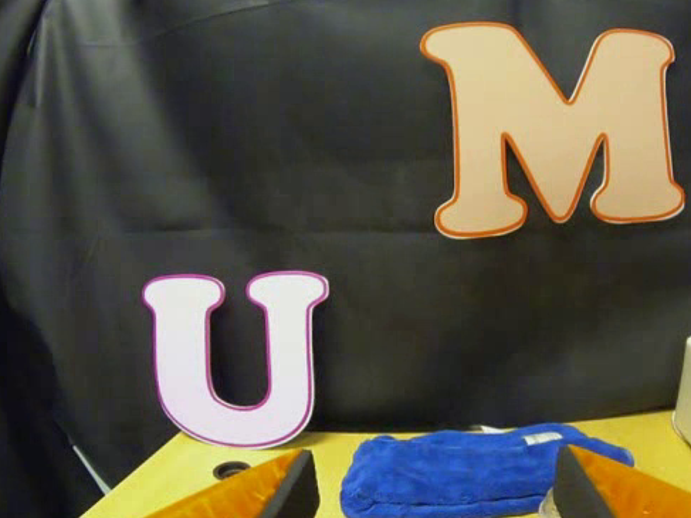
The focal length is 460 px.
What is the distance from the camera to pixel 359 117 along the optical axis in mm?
557

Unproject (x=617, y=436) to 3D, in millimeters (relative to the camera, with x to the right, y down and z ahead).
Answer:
(365, 287, 502)

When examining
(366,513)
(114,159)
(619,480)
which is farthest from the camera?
(114,159)

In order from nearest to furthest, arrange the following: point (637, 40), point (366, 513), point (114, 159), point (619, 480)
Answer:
1. point (619, 480)
2. point (366, 513)
3. point (637, 40)
4. point (114, 159)

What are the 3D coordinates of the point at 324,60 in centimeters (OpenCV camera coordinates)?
(-4.0, -30.0, 55.8)

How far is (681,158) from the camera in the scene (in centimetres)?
48.2

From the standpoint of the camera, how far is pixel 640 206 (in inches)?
19.62

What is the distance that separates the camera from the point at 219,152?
1.987ft

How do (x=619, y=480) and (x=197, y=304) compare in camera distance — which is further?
(x=197, y=304)

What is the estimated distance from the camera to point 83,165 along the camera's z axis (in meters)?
0.65

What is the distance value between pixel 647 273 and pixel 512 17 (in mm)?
446

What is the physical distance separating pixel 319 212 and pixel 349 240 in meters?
0.06

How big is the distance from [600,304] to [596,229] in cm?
12.0

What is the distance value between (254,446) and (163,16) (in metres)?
0.77

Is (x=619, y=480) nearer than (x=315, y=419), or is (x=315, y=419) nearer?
(x=619, y=480)

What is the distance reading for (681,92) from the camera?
0.47 meters

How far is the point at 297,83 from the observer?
1.868 feet

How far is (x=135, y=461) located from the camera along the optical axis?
70.6 centimetres

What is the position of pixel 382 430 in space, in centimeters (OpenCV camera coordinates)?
(4.5, 28.7, 62.4)

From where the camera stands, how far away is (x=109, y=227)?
652mm

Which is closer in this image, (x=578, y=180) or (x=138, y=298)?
(x=578, y=180)

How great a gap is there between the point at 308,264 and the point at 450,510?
38.0cm

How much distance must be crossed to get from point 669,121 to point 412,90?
0.36 metres
